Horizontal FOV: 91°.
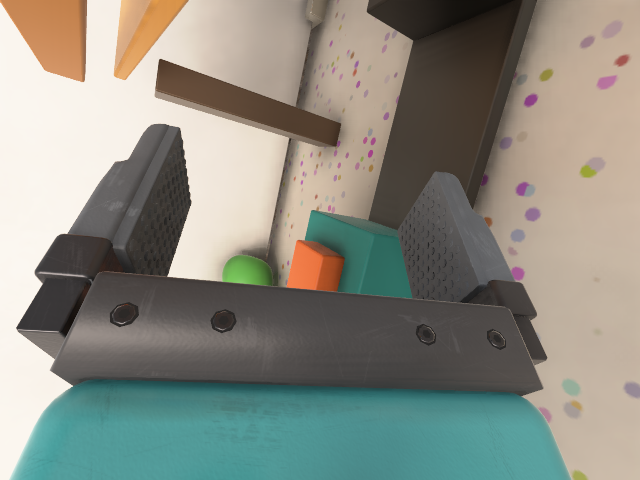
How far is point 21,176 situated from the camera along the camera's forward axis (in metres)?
0.38

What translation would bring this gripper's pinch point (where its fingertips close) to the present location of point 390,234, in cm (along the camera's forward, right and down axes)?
(8.3, 5.3, 1.8)

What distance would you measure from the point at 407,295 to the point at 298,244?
0.09 meters

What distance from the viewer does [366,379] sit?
0.197 feet

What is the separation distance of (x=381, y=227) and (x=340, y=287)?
63 millimetres

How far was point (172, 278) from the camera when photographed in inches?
2.54

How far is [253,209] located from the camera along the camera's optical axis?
0.52m

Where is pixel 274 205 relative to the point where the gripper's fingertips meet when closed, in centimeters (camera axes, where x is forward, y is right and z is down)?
(40.6, -7.3, -3.7)

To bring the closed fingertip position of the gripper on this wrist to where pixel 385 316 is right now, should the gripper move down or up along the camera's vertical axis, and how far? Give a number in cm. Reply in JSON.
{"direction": "down", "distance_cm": 3.9}

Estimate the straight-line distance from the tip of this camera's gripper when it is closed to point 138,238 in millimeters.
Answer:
68

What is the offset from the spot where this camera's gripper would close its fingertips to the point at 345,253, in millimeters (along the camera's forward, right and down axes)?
(90, 23, 31)

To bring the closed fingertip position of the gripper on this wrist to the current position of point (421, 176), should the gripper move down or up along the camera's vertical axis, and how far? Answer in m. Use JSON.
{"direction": "up", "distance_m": 0.030}

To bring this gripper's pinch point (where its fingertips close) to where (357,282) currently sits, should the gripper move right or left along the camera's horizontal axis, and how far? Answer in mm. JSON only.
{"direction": "right", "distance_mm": 29}

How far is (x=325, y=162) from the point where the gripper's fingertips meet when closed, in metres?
0.31

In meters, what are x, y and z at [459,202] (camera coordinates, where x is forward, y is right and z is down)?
(0.113, 0.050, -0.014)

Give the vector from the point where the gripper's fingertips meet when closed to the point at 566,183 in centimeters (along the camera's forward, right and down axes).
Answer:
(5.1, 14.7, -1.1)

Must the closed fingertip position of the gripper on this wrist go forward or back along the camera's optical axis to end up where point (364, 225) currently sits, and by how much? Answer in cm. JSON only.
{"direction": "forward", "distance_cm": 10.5}

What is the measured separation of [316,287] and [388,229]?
0.253ft

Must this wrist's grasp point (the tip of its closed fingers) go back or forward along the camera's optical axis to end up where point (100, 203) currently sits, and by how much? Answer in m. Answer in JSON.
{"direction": "back", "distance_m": 0.050}

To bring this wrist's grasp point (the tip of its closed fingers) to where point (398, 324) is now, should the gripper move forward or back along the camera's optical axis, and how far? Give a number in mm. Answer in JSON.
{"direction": "back", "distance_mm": 60}
